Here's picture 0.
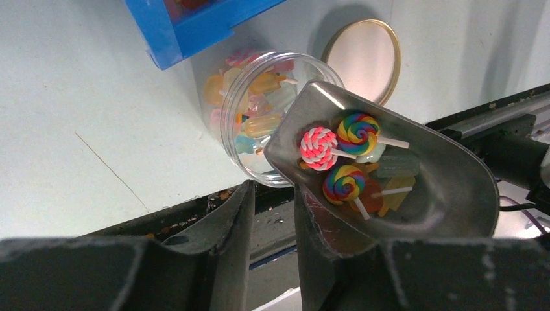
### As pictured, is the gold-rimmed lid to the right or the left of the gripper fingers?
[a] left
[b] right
[b]

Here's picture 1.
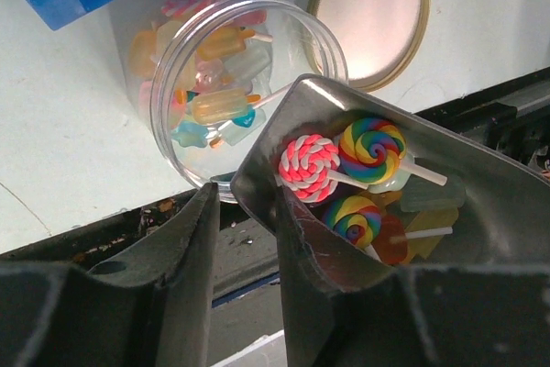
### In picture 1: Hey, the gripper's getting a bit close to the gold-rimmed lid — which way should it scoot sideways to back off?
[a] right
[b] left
[b]

